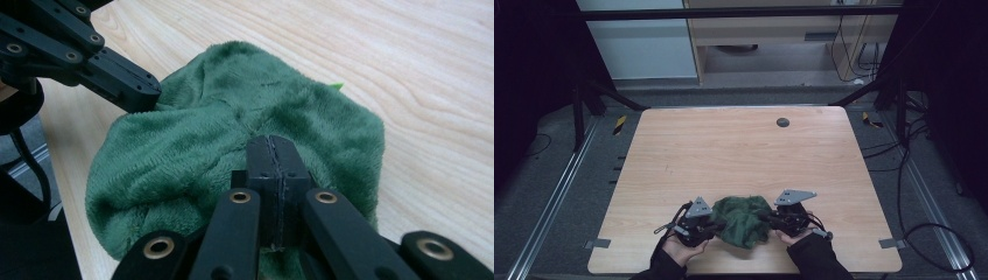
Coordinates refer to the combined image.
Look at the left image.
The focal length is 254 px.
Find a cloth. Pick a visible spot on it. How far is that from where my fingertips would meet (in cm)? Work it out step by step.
Where the fingertips would meet: pixel (266, 154), depth ≈ 11.2 cm
Cloth: pixel (233, 111), depth ≈ 13.3 cm
Ahead = object depth − fingertip depth = 13.3 − 11.2 = 2.1 cm
Right of the fingertips ≈ -1.6 cm
Down from the fingertips ≈ -2.1 cm
Straight-line distance = √(ahead² + right² + down²) = √(2.1² + (-1.6)² + (-2.1)²) = 3.4 cm
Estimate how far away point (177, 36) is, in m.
0.306
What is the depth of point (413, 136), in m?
0.167
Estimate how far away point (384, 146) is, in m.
0.117
